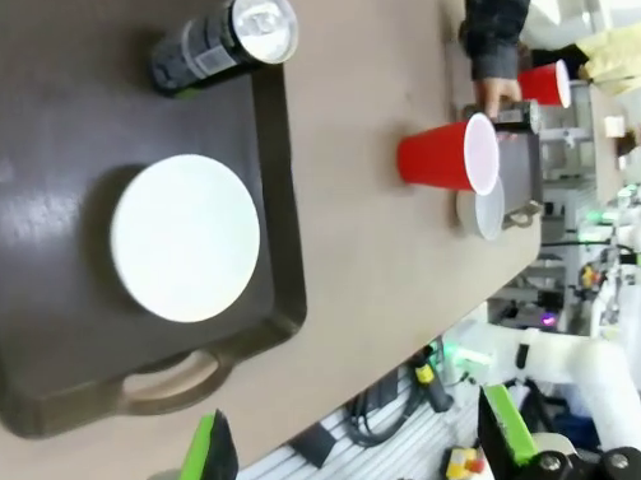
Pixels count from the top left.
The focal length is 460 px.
Query: Of the surface at [219, 112] and the surface at [102, 45], which lies nearer to the camera?
Result: The surface at [102, 45]
Query: how far away is the surface at [182, 411] from the camera in this shot
Result: About 39 cm
Query: From where this photo was taken, how far away is the surface at [96, 315]?
Result: About 32 cm
Query: Looking at this photo, what's the depth of the surface at [98, 345]?
Result: About 32 cm
Query: Now find how far the surface at [96, 315] is from the surface at [311, 248].
Result: About 24 cm
Query: Which would the camera see as farther away: the surface at [9, 296] or the surface at [311, 248]?
Result: The surface at [311, 248]
Query: How far from the surface at [219, 112] is the surface at [182, 411]?
Result: About 27 cm
Query: Estimate the true distance between the surface at [9, 296] and the surface at [98, 345].
Result: About 8 cm
